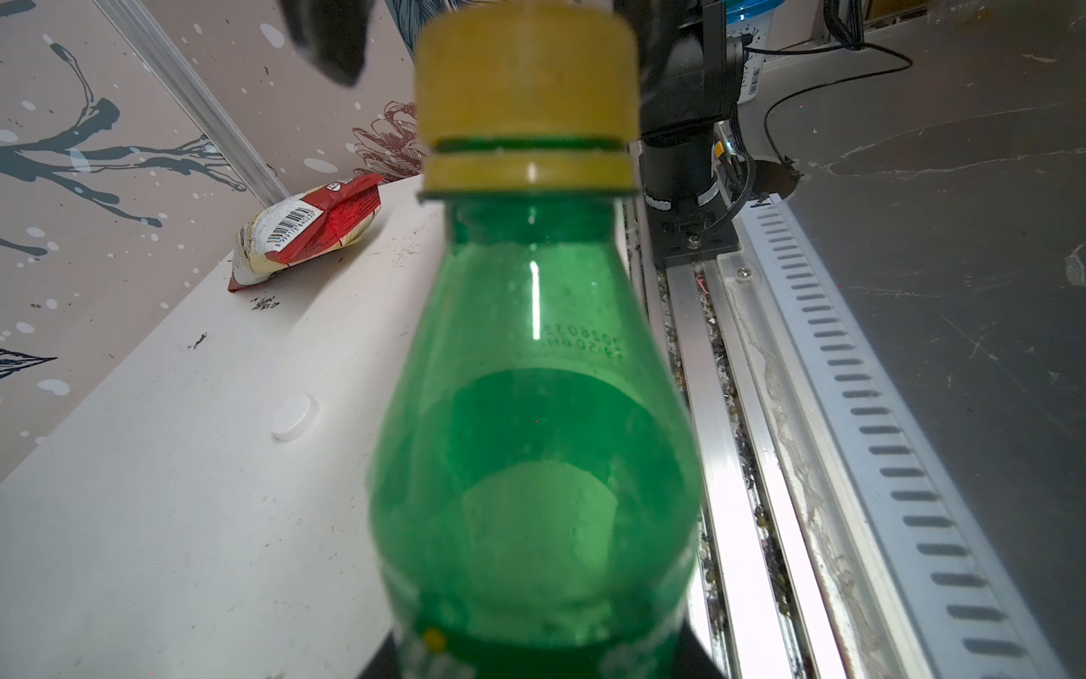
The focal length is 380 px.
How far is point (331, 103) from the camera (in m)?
0.668
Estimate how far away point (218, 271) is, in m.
0.658
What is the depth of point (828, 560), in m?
0.180
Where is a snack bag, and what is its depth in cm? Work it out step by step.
Position in the image: (318, 220)
Opposite edges: (290, 198), (315, 256)
Size in the image = √((315 - 290)² + (256 - 198)²) = 63 px
Real size ≈ 7.5 cm
Depth = focal length × real size / size in the image = 380 × 7.5 / 63 = 45.2 cm
